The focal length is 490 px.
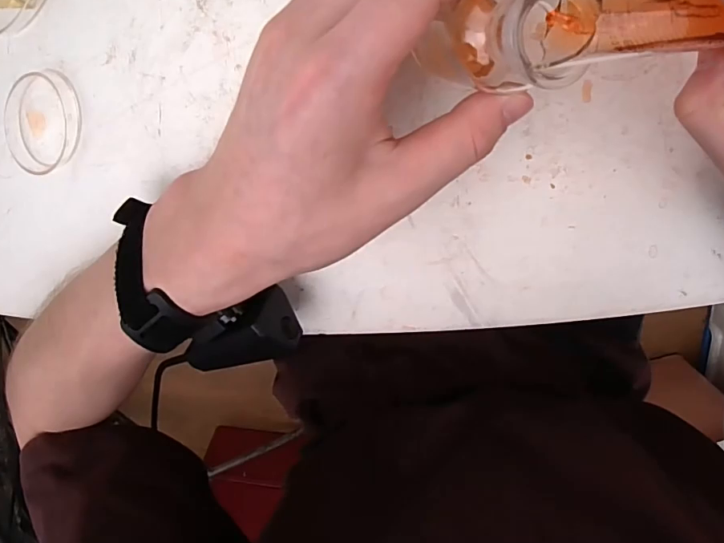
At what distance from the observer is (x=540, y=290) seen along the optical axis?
0.271m

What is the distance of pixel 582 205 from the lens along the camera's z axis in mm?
247

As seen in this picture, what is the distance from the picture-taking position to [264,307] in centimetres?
24.6

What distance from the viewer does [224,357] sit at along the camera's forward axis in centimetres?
26.0

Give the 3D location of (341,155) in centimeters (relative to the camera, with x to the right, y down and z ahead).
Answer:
(-0.8, -3.8, 16.2)

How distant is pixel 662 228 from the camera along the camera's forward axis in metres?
0.249

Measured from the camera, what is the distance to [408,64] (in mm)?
224

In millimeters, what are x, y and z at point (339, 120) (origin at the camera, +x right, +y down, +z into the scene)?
(-8, -47, 150)

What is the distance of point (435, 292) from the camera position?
0.903 feet

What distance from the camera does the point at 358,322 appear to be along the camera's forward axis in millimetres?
288

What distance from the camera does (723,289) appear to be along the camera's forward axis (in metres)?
0.262
